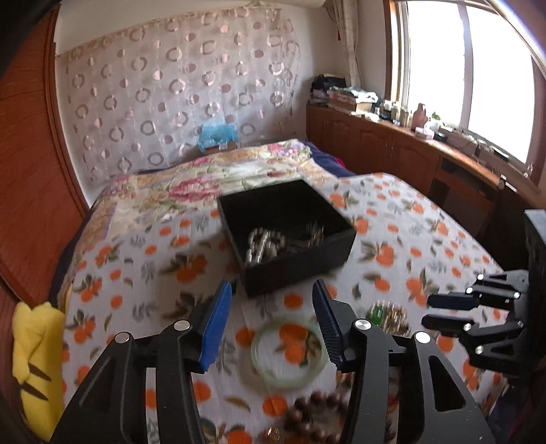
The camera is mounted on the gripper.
Distance of the orange-print cloth at <143, 279> from the lens?
a: 15 cm
b: 10 cm
c: 23 cm
c: 23 cm
Hey, how wide's the black box?
a: 7 cm
b: 14 cm
b: 14 cm
Measure the straight-line distance from the black box at <285, 207> to the orange-print cloth at <143, 279>.
a: 22 cm
b: 14 cm
a: 22 cm
